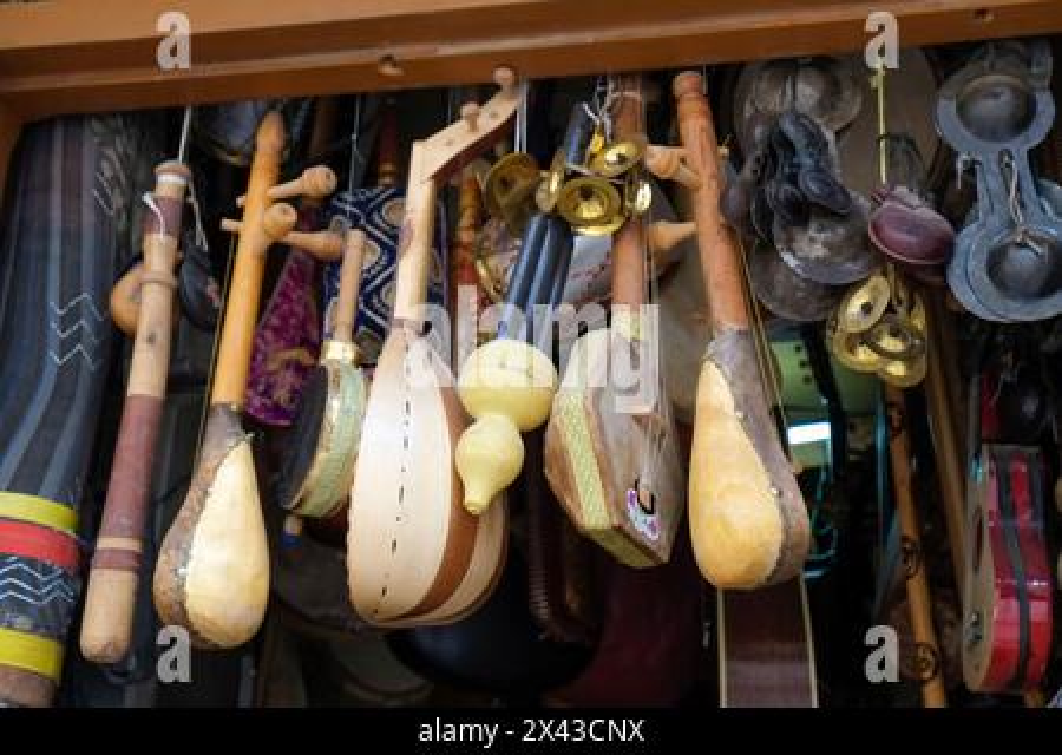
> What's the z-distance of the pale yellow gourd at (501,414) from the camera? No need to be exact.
It's about 210 centimeters away.
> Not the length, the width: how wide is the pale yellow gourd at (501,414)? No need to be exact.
About 7 centimeters across.
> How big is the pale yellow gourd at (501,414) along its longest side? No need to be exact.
That's around 16 centimeters.
